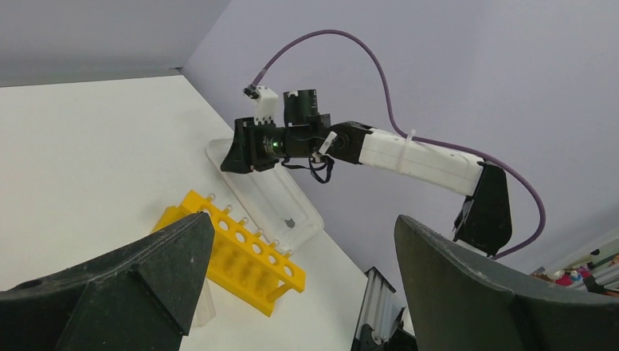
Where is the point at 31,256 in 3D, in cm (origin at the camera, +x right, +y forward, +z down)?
(-31.2, 38.5, 9.1)

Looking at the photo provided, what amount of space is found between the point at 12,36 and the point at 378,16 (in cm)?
64.6

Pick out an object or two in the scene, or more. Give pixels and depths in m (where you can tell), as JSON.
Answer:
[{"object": "lid", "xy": [278, 202], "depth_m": 0.810}, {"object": "yellow holed rack", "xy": [237, 254]}]

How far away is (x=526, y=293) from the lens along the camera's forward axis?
2.52 inches

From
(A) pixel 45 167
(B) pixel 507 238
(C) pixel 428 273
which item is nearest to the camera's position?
(C) pixel 428 273

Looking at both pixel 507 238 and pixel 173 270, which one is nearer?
pixel 173 270

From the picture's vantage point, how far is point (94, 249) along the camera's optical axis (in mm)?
439

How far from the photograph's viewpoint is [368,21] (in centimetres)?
76.3

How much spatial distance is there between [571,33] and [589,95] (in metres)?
0.132

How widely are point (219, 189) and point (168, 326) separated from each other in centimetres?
59.8

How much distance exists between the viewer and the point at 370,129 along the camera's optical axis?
0.554 metres

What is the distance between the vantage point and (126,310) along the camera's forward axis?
0.083 meters

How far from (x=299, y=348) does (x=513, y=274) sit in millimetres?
570

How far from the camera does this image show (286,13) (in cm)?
79.8

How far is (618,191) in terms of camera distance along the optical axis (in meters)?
0.748

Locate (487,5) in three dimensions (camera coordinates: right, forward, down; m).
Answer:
(0.365, 0.705, -0.347)

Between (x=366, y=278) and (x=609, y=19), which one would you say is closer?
(x=609, y=19)

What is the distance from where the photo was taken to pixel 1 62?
51.0 centimetres
